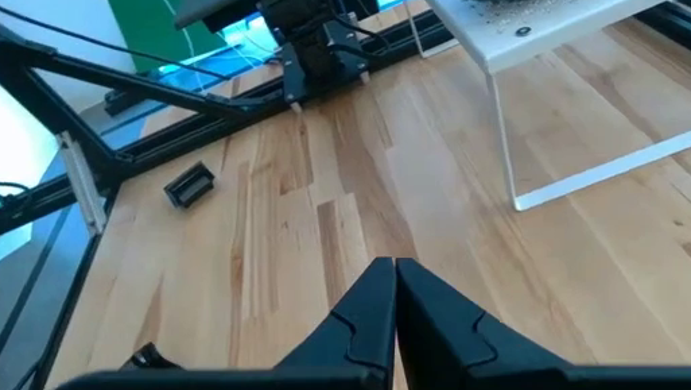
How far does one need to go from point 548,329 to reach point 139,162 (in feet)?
2.00

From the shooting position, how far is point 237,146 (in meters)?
0.63

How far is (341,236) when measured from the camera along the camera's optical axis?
43.3 centimetres

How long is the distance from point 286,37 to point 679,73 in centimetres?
44.9

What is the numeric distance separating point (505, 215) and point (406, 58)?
0.33 m

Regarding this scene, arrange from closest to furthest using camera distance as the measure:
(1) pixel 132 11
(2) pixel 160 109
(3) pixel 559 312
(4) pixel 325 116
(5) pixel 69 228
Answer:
(3) pixel 559 312 < (4) pixel 325 116 < (5) pixel 69 228 < (2) pixel 160 109 < (1) pixel 132 11

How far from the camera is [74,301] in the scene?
528 millimetres

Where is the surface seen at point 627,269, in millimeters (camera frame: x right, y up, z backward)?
(201, -53, -304)

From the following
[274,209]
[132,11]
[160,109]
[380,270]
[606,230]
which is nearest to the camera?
[380,270]

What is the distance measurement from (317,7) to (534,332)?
454 millimetres

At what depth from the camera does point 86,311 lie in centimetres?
50.7

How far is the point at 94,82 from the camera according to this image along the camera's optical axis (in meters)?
0.58

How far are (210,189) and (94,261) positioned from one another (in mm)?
174

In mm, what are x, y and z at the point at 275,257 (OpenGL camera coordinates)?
(-71, -64, -449)

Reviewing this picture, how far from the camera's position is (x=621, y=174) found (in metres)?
0.36

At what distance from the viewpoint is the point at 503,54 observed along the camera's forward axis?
0.892ft

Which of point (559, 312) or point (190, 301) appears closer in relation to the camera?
point (559, 312)

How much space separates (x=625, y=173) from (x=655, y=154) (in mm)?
30

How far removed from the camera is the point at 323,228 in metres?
0.45

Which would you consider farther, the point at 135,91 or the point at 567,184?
the point at 135,91

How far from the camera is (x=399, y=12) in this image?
2.303ft

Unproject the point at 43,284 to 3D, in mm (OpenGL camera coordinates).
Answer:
(-397, -117, -577)

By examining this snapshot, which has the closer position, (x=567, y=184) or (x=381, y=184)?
(x=567, y=184)
